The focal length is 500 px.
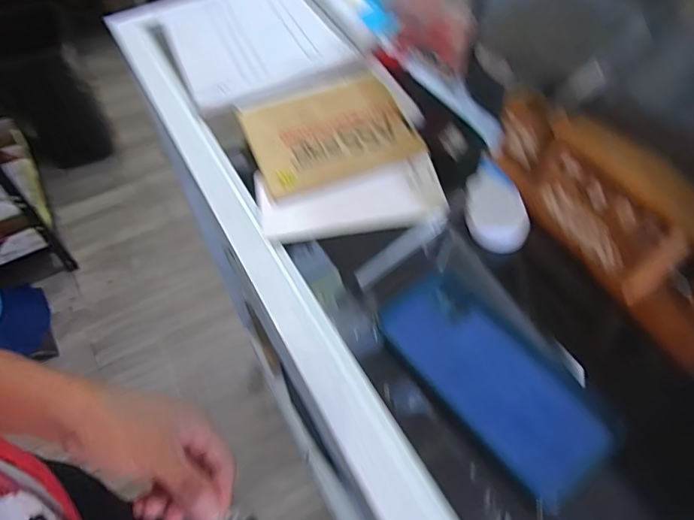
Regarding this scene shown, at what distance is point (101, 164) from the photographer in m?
2.04

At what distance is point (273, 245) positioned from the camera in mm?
421

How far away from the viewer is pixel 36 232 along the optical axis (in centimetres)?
150.9

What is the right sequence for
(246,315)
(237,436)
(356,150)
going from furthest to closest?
1. (237,436)
2. (246,315)
3. (356,150)

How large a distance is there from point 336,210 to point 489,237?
0.431 ft

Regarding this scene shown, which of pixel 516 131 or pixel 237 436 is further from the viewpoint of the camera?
pixel 237 436

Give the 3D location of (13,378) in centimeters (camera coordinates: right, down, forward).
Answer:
(-23.2, 8.3, 34.6)

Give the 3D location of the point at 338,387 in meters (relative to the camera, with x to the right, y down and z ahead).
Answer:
(-0.006, 0.092, 0.356)

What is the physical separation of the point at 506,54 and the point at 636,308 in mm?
254

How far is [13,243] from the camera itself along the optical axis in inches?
58.88

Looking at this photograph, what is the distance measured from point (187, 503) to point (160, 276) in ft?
4.75

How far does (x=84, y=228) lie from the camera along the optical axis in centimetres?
182.4

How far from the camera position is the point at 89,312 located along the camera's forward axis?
5.312 feet

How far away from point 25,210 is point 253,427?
3.070 ft

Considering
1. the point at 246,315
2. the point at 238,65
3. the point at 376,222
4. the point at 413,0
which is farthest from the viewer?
the point at 246,315

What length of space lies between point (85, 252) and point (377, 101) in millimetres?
1611

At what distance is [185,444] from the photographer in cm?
38.0

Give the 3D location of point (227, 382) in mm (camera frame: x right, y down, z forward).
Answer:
(-355, 365, 1471)

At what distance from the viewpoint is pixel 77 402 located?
351mm

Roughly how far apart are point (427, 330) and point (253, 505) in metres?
1.11

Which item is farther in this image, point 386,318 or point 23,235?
point 23,235

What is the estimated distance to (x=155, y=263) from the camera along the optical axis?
175.2cm

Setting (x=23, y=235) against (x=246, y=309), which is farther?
(x=23, y=235)
